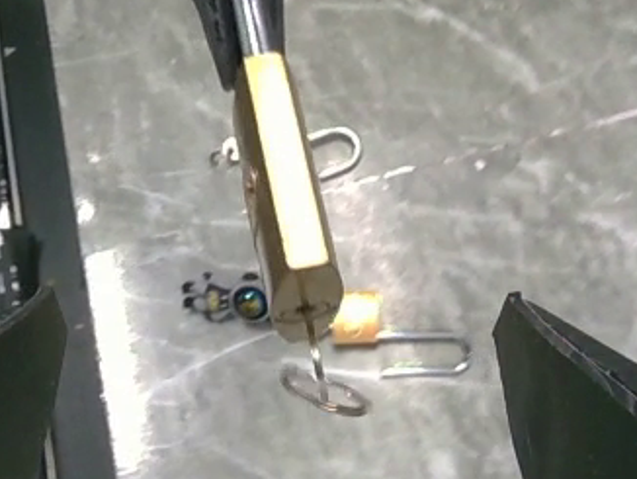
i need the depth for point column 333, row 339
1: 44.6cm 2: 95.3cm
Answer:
1
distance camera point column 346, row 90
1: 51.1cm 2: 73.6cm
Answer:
1
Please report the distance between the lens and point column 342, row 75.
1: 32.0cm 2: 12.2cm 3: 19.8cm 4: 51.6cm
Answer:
4
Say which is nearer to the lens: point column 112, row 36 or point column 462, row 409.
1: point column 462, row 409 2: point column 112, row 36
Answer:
1
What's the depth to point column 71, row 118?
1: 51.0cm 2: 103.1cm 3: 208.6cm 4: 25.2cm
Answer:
1
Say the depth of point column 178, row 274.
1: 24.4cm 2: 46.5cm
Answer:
2
